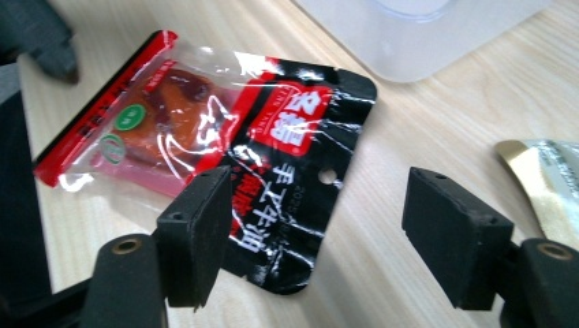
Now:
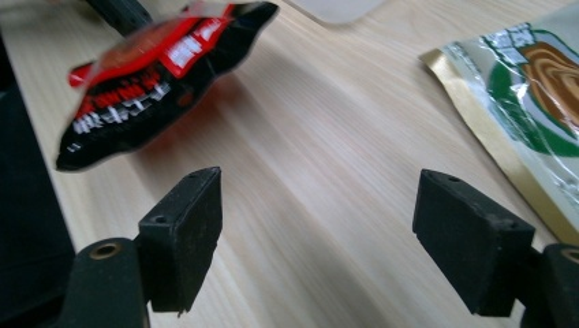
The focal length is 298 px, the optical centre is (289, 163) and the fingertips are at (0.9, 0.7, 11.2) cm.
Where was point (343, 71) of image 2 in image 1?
[397, 146]
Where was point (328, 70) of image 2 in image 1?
[379, 141]
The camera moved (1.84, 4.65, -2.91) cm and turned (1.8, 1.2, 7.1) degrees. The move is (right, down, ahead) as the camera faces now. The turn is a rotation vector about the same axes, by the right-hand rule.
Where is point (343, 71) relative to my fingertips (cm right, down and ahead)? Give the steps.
Same point in image 1: (397, 146)
Lens distortion: small
Without the rotation = (397, 146) rotated by (-1.8, -1.2, -7.1) degrees = (387, 143)
Disparity in y = 143 - 71 = 72 px
Pixels from centre = 143 - 163 = -20 px
Depth = (focal length · move down - pixels from centre · move ahead) / disparity = (298 · 4.65 - (-20) · (-2.91)) / 72 = (1385.7 - 58.2) / 72 = 1327.5 / 72 = 18.4 cm
Right of the camera = (x - centre x) · depth / focal length = (343 - 289) · 18.4 / 298 = 3.3 cm
Down from the camera = (y - centre y) · depth / focal length = (71 - 163) · 18.4 / 298 = -5.7 cm
Offset = (right, down, depth) - fingertips = (3.3, -5.7, 18.4) - (0.9, 0.7, 11.2) = (2.4, -6.4, 7.2) cm
Between the fingers? no
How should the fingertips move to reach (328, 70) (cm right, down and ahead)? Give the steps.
Same point in image 1: (379, 141)
Lens distortion: small
Without the rotation = (379, 141) rotated by (-1.8, -1.2, -7.1) degrees = (369, 140)
Disparity in y = 140 - 70 = 70 px
Pixels from centre = 140 - 163 = -23 px
Depth = (focal length · move down - pixels from centre · move ahead) / disparity = (298 · 4.65 - (-23) · (-2.91)) / 70 = (1385.7 - 66.93) / 70 = 1318.77 / 70 = 18.8 cm
Right of the camera = (x - centre x) · depth / focal length = (328 - 289) · 18.8 / 298 = 2.5 cm
Down from the camera = (y - centre y) · depth / focal length = (70 - 163) · 18.8 / 298 = -5.9 cm
Offset = (right, down, depth) - fingertips = (2.5, -5.9, 18.8) - (0.9, 0.7, 11.2) = (1.6, -6.6, 7.6) cm
Between the fingers? no
